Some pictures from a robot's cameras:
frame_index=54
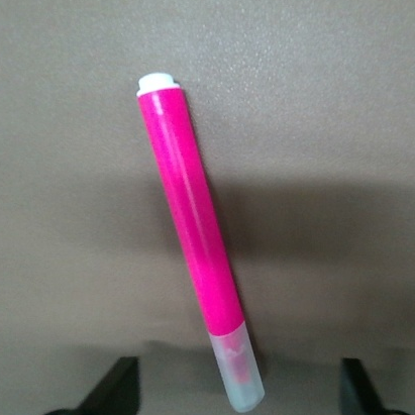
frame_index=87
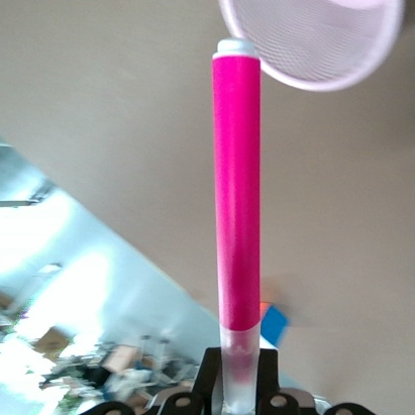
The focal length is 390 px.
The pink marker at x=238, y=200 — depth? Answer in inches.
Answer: approx. 4.6 in
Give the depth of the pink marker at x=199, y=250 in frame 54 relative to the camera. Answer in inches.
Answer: approx. 5.7 in
